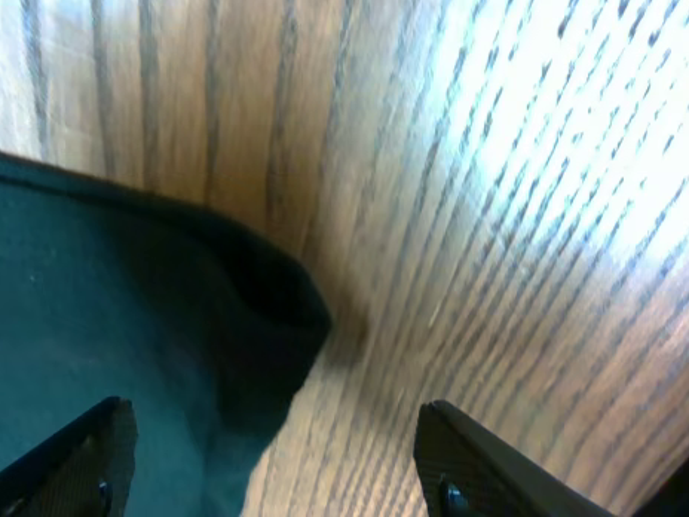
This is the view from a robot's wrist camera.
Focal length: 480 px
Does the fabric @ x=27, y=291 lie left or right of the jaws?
The answer is left.
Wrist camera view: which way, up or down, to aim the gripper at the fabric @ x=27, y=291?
It's up.
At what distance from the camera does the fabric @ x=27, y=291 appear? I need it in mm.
Its depth is about 105 millimeters.
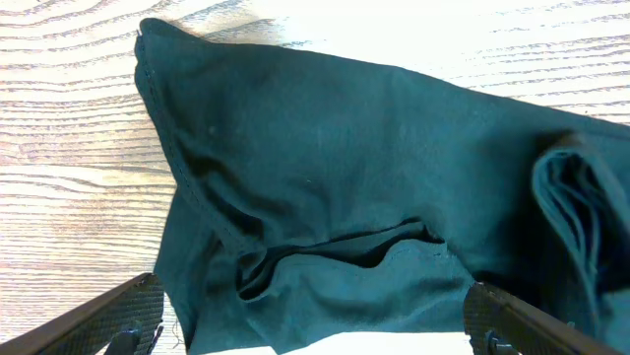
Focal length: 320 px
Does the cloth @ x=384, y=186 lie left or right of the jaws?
The answer is right.
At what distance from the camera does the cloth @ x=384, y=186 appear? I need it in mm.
Its depth is about 204 millimeters.
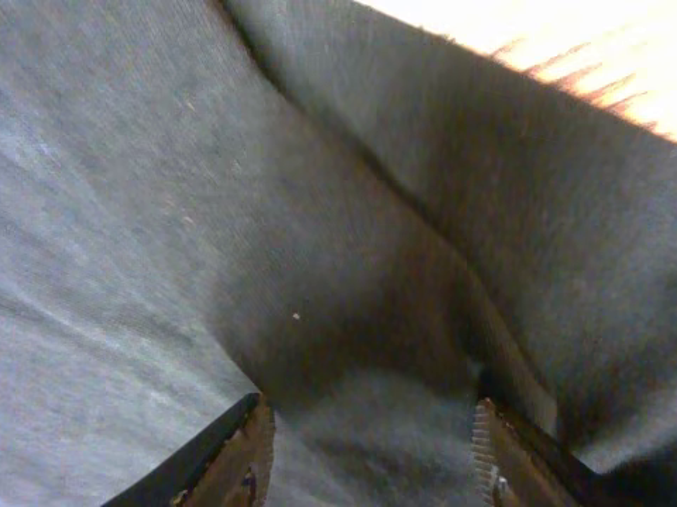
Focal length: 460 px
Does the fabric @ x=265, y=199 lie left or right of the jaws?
The answer is left.
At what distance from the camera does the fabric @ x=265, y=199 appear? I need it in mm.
Its depth is about 92 millimeters.
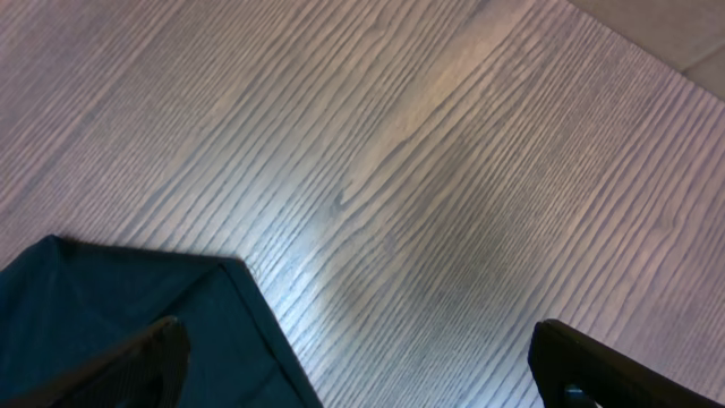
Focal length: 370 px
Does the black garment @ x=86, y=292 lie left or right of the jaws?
The answer is left.
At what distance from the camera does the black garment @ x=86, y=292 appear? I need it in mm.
Its depth is about 277 millimeters.
